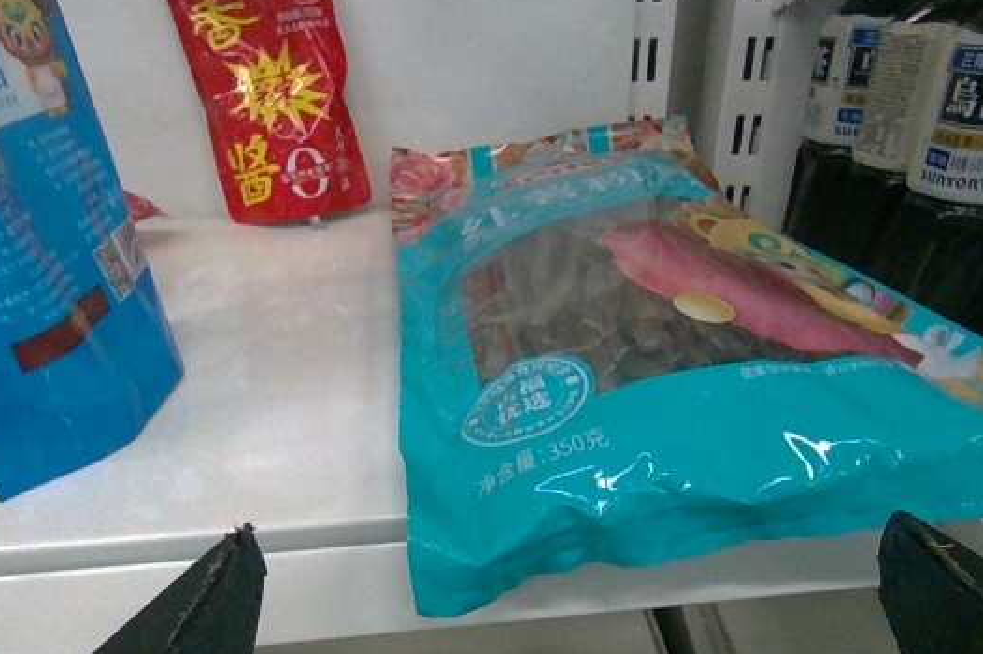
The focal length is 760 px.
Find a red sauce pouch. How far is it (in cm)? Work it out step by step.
Location: (255, 21)
Edge pixels: (200, 94), (343, 52)
Size in the image = √((343 - 200)² + (94 - 52)²) = 149 px
Actual size ≈ 9.0 cm
Distance = focal length · actual size / size in the image = 760 · 9.0 / 149 = 45.9 cm
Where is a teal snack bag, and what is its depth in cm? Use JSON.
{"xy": [10, 236], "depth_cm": 21.7}
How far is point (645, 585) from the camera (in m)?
0.22
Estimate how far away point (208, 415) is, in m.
0.28
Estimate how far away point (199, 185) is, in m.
0.49
